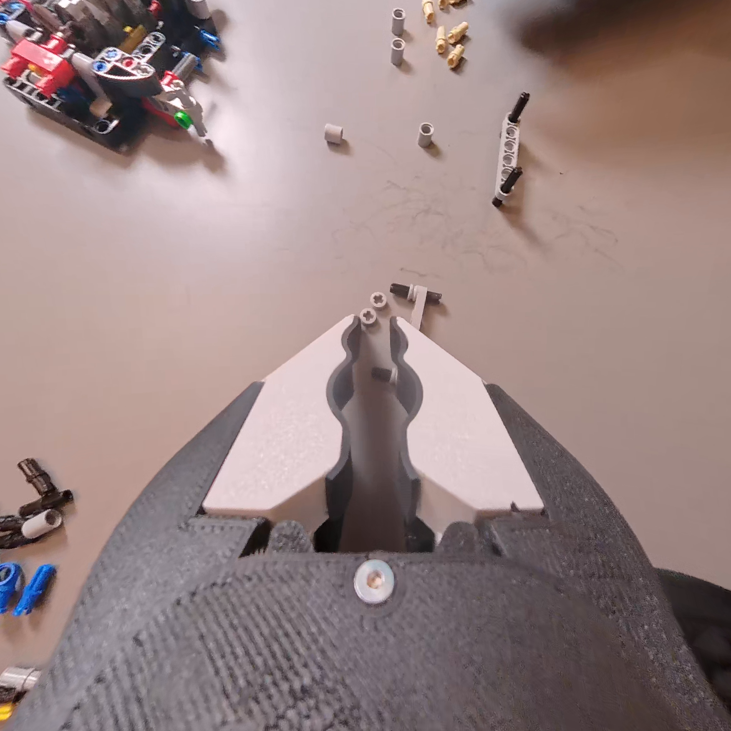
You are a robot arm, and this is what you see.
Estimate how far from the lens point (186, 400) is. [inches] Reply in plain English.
The estimated depth of point (186, 400) from the camera is 6 in.

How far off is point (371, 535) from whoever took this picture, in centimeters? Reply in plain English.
From the viewpoint of this photo, point (371, 535) is 14 cm away.

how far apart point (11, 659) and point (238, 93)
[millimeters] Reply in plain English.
The direct distance between point (11, 659) and point (238, 93) works out to 260 mm.

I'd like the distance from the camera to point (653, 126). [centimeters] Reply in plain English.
The estimated depth of point (653, 126) from the camera is 18 cm.

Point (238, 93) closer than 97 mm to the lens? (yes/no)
no

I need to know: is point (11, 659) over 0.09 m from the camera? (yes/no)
yes

